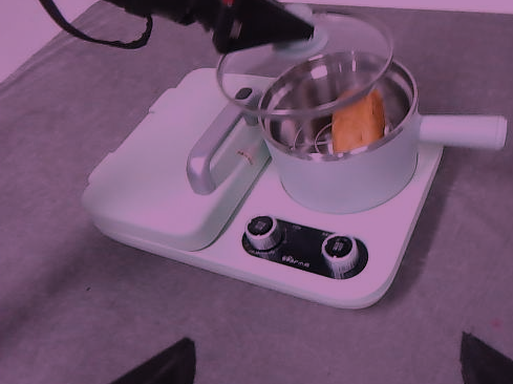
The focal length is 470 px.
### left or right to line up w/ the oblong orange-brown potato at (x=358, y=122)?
Right.

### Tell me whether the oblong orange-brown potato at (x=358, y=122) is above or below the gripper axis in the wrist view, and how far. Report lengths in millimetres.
Up: 12 mm.

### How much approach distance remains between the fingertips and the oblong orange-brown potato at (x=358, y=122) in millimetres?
358 mm.

